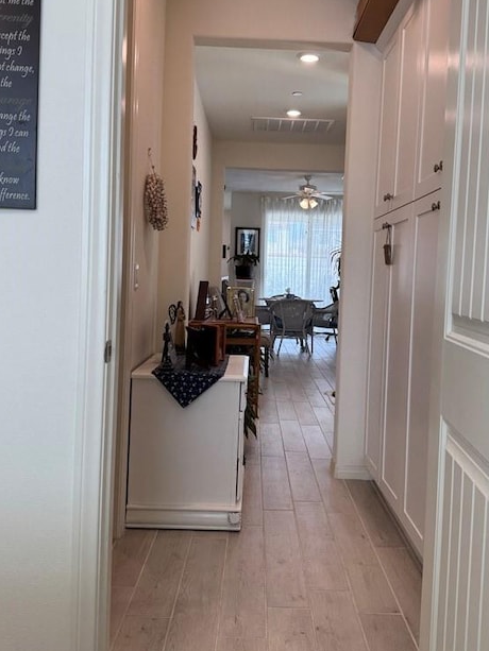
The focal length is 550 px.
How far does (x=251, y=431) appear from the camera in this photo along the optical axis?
3778mm

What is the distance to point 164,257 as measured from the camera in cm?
306

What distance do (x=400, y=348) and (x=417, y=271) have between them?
38 centimetres

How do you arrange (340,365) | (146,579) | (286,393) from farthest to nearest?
1. (286,393)
2. (340,365)
3. (146,579)

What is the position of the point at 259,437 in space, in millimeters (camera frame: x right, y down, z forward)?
(110, 763, 3844)

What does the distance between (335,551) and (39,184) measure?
1.80 metres

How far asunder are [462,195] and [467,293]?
22 cm

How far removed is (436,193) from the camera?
1.91 m

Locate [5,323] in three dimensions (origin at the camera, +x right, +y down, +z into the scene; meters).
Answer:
(-0.58, -0.01, 1.38)

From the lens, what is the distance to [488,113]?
1.00 metres

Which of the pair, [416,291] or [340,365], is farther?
[340,365]

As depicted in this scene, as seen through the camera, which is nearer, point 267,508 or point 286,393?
point 267,508

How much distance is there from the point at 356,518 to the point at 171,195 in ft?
6.24

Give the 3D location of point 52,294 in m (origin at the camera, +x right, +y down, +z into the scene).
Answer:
(-0.46, -0.08, 1.37)

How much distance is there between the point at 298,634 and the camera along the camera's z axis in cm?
176

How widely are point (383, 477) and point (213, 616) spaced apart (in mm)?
1083

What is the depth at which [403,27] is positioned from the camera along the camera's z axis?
2.44m

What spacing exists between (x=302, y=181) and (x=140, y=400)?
685cm

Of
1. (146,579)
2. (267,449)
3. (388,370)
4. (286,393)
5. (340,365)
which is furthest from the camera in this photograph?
(286,393)

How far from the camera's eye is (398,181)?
2461 mm

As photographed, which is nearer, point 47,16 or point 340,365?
point 47,16

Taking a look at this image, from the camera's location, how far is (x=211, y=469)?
2430 millimetres

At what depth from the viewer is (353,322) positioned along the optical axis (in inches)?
119
